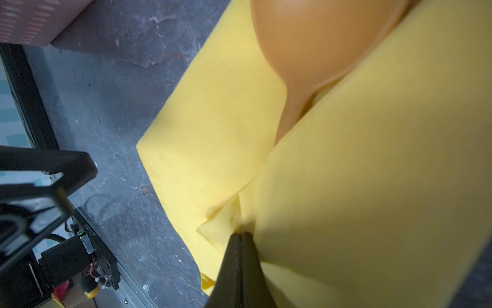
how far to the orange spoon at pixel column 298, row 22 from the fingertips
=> Approximately 3.9 inches.
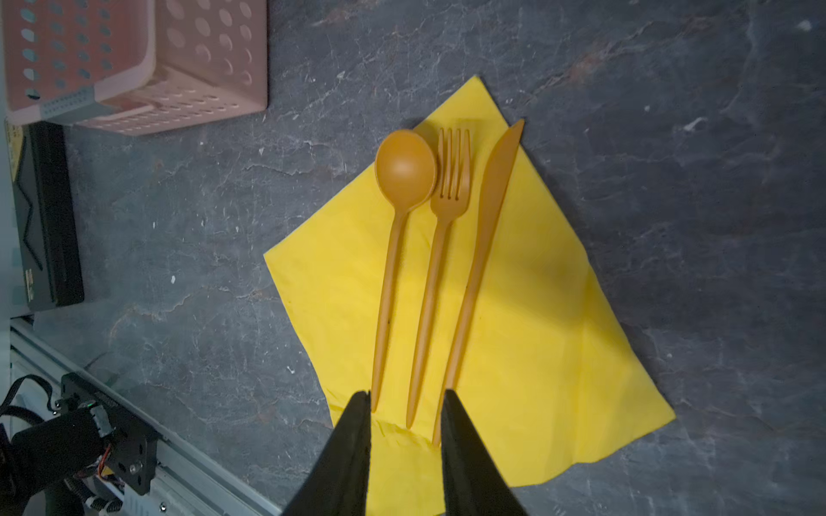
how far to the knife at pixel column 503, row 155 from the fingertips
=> Approximately 5.3 inches.
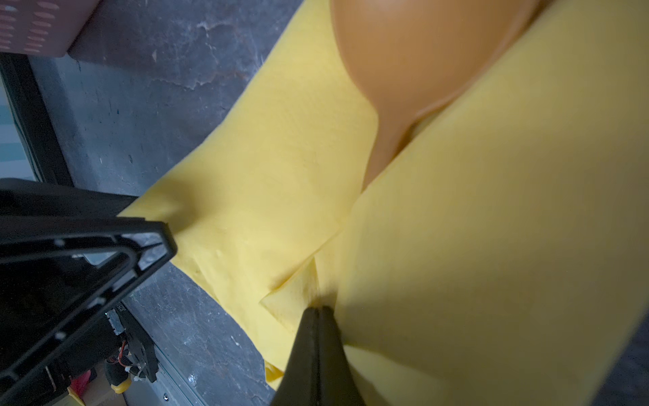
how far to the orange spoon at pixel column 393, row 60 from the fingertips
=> Approximately 3.6 inches.
